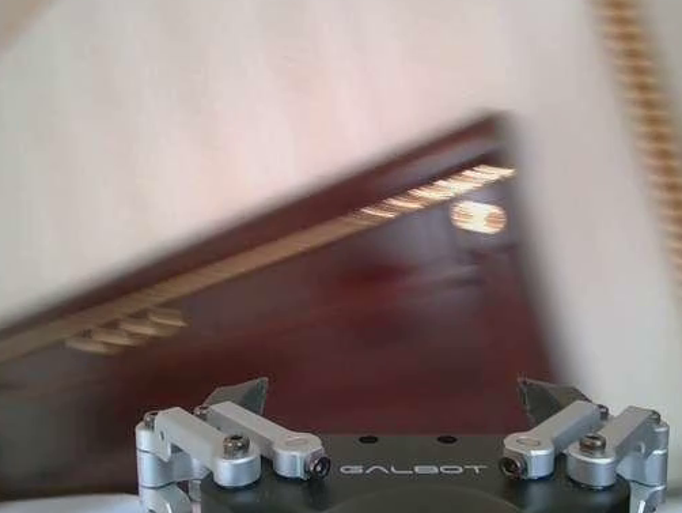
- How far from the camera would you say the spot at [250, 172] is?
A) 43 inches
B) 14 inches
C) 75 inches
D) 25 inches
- A
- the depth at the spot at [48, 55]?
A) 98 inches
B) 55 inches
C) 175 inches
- B
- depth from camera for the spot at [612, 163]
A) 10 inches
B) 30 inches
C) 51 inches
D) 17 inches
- B
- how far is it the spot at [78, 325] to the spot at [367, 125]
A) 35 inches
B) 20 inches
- A
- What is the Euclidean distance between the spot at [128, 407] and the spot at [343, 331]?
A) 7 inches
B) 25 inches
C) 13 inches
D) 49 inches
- B
